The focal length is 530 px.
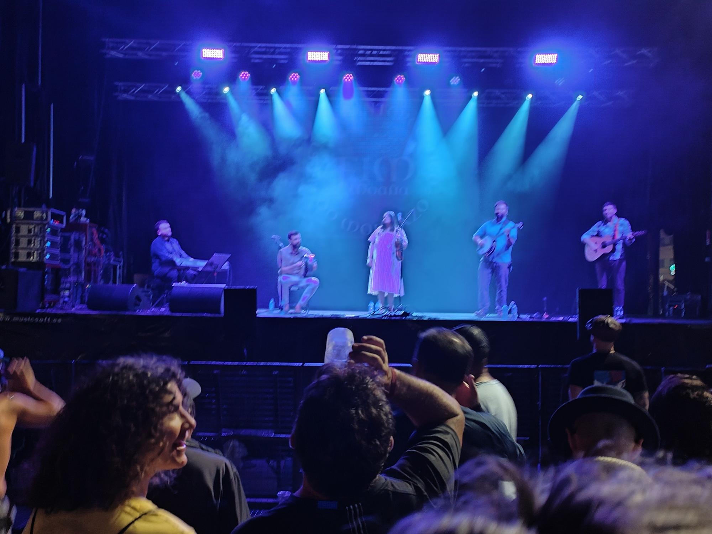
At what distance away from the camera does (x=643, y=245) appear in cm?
1077

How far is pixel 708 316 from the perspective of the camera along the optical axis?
8.78m

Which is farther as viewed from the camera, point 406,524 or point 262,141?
point 262,141

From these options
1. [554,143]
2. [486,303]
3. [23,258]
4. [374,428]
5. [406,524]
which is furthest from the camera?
[554,143]

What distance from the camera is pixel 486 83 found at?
1088 cm

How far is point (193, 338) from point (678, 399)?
5407 millimetres

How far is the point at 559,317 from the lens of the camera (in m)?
9.78

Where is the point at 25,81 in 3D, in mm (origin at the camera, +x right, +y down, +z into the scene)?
(-4950, -2775, 7914)

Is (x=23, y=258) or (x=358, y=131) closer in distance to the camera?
(x=23, y=258)

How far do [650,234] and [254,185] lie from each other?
841 centimetres

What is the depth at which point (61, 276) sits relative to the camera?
8.23 meters

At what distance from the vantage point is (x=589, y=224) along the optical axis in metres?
11.5

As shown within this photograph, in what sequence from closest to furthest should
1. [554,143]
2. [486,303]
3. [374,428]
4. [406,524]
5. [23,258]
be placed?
[406,524] < [374,428] < [23,258] < [486,303] < [554,143]

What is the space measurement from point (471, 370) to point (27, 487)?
86.2 inches

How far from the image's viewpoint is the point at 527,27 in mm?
9055

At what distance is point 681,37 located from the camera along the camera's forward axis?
29.8 ft

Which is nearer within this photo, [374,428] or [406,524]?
[406,524]

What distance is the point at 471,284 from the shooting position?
11.9 meters

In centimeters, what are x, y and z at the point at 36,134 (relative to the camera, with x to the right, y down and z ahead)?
(-508, -211, 839)

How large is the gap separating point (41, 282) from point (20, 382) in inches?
208

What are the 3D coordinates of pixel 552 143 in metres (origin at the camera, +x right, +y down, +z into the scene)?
(4.25, -2.68, 11.43)

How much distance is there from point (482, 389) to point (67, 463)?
79.1 inches

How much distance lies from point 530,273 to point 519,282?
0.32m
